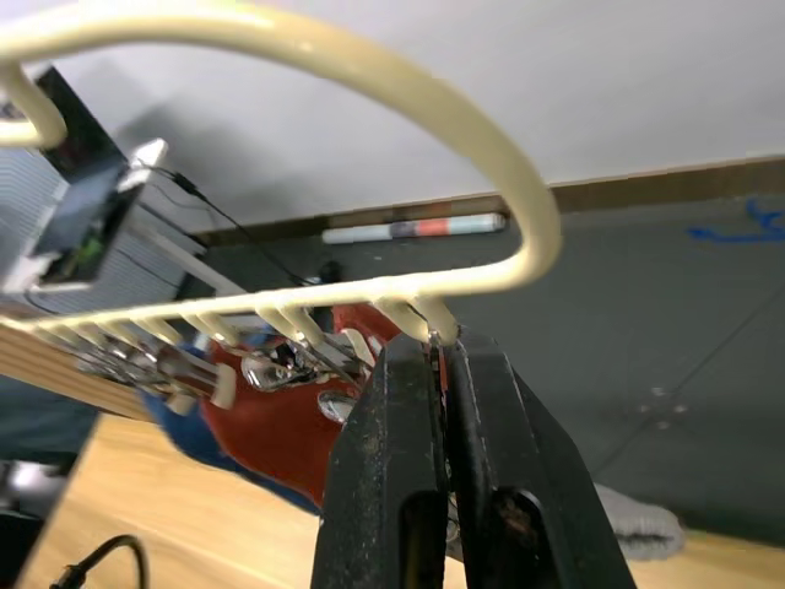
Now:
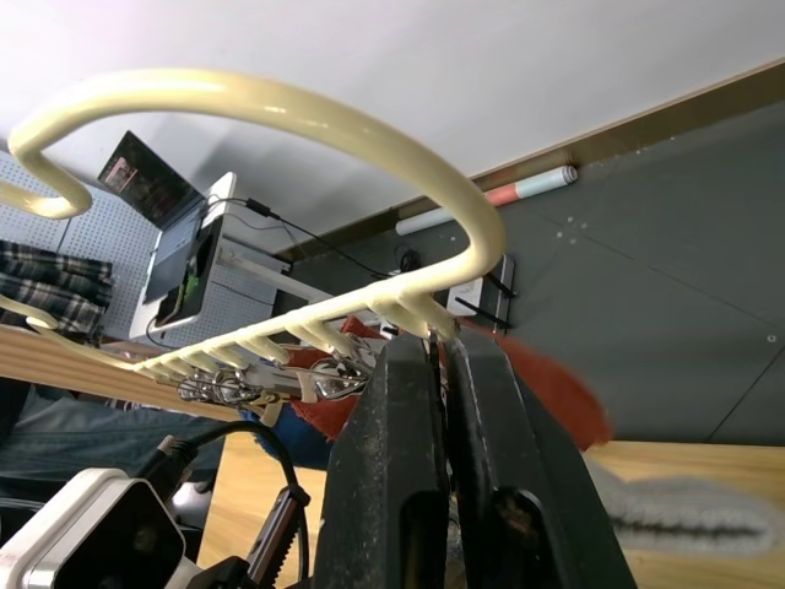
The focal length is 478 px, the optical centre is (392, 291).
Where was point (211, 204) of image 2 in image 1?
[133, 168]
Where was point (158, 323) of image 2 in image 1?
[43, 282]
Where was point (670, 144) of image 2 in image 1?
[590, 215]
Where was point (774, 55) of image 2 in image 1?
[685, 161]
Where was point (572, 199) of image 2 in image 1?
[496, 245]
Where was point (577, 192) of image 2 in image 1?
[502, 239]
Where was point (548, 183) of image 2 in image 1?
[477, 226]
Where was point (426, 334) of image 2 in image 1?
on the gripper
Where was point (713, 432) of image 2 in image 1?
hidden
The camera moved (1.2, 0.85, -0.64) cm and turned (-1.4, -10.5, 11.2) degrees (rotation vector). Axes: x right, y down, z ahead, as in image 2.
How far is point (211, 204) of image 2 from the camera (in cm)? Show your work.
Match in image 1: (133, 168)
Lens distortion: small
Corrected for the turn = (133, 168) rotated by (1.4, 10.5, -11.2) degrees = (218, 207)
Disparity in x = 218 - 211 = 7 px, too small to triangulate
Estimated depth: about 115.8 cm
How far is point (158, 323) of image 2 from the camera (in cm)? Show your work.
Match in image 1: (43, 282)
Lens distortion: small
Corrected for the turn = (43, 282) rotated by (1.4, 10.5, -11.2) degrees = (166, 325)
Disparity in x = 166 - 158 = 8 px, too small to triangulate
Estimated depth: about 117.5 cm
